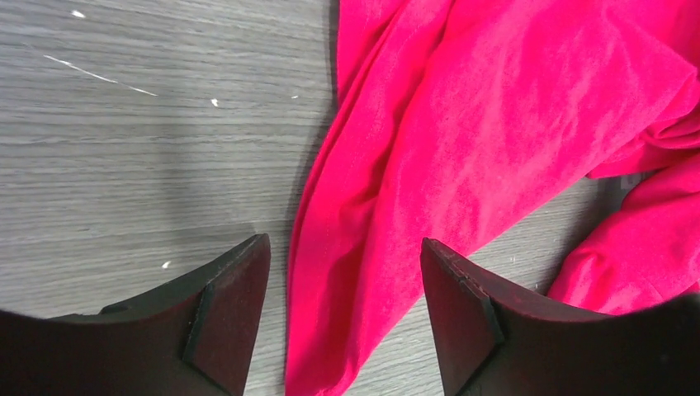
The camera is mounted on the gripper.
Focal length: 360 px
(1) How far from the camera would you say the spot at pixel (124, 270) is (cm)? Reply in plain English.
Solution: About 14.4cm from the camera.
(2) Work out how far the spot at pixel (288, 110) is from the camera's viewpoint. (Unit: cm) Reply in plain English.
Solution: Roughly 17.0cm.
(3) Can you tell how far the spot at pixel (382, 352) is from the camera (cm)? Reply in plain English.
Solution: 20.0cm.
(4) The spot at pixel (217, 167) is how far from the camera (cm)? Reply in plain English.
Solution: About 15.7cm from the camera.
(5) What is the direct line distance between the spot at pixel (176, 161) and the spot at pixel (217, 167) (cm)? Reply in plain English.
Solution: Just about 1.7cm.
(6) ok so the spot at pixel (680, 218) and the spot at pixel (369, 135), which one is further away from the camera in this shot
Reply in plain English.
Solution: My answer is the spot at pixel (680, 218).
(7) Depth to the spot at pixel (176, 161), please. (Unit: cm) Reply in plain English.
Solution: 15.0cm from the camera.
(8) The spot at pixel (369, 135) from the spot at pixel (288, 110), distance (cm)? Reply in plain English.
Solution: ~4.1cm
